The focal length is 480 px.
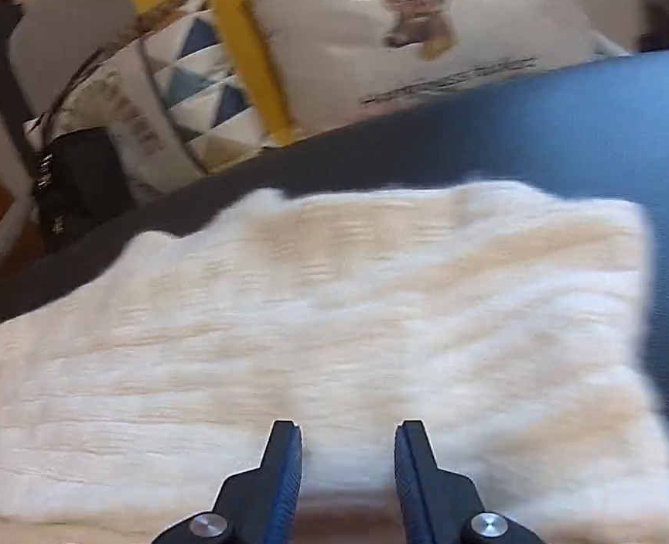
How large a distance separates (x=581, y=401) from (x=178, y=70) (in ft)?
2.561

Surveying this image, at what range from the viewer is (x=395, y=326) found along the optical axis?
0.561ft

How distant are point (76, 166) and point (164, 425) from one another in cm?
68.9

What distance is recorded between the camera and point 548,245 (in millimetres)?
167

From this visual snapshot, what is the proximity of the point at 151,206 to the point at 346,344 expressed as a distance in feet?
1.063

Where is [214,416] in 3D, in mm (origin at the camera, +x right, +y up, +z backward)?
(-47, -56, -175)

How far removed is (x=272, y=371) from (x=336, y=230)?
0.082 metres

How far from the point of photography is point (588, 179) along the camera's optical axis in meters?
0.221

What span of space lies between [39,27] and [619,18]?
1.431 metres

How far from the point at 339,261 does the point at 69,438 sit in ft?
0.523

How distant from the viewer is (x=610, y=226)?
0.160m

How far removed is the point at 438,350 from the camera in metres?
0.155

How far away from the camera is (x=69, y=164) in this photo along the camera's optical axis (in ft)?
2.321

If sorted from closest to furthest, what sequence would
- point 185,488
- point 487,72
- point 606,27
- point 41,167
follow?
point 185,488 < point 487,72 < point 41,167 < point 606,27

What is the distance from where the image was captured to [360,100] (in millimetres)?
700

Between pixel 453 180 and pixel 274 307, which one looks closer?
pixel 274 307

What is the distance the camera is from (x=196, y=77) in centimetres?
72.6

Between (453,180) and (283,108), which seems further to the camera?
(283,108)

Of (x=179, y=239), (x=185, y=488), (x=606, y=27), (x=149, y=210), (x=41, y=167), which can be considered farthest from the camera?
(x=606, y=27)

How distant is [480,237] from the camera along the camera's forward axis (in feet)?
0.599

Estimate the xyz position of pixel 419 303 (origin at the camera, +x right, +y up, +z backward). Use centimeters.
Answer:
(3.1, -1.2, -17.4)

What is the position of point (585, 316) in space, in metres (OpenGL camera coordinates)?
(0.080, -0.013, -0.136)

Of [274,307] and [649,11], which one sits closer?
[274,307]
